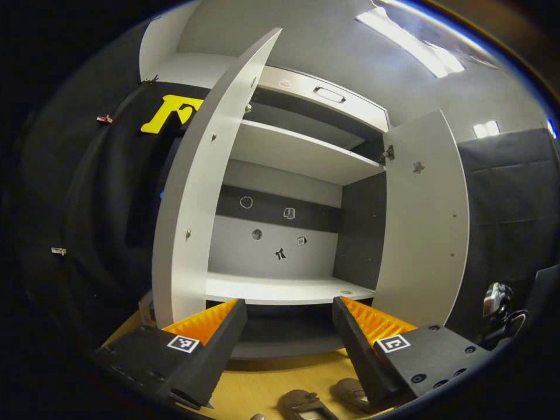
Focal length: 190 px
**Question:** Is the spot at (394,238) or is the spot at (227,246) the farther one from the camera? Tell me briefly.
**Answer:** The spot at (227,246), it's more distant.

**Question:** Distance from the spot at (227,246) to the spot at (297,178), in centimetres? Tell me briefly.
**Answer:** Roughly 39.5 cm.

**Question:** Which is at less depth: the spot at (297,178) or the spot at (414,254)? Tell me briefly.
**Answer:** That's the spot at (414,254).

